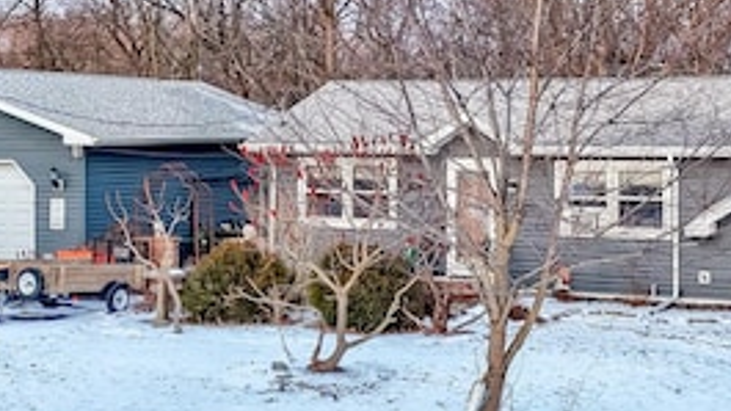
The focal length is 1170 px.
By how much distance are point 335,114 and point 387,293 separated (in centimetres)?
411

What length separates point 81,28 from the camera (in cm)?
3349

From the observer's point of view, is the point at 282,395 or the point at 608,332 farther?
the point at 608,332

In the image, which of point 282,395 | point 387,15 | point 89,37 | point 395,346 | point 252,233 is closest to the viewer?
point 387,15

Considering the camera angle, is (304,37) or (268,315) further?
(268,315)

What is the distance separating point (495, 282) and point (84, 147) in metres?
11.4

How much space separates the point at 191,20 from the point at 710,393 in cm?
2186

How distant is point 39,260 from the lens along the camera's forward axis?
16.3 m

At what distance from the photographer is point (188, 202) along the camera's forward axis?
19.9 metres

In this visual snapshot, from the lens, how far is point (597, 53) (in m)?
8.00

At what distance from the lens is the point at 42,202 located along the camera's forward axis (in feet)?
61.5

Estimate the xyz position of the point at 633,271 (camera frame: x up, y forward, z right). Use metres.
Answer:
(-0.92, 16.23, 3.73)

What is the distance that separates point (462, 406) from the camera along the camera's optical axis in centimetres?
963

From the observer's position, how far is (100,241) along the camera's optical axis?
18.5 meters

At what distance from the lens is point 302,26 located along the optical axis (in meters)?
10.4

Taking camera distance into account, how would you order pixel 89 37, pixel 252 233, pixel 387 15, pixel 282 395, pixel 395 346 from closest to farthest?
1. pixel 387 15
2. pixel 282 395
3. pixel 395 346
4. pixel 252 233
5. pixel 89 37

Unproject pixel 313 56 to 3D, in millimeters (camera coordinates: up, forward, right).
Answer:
(1276, 9999, -444)

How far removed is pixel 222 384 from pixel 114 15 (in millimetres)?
24021

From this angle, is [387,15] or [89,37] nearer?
[387,15]

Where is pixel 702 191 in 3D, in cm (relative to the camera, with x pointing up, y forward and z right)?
(19, 1584, 461)

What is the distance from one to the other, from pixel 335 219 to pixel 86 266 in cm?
349

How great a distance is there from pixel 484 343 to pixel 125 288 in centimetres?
557

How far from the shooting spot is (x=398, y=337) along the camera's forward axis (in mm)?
13341
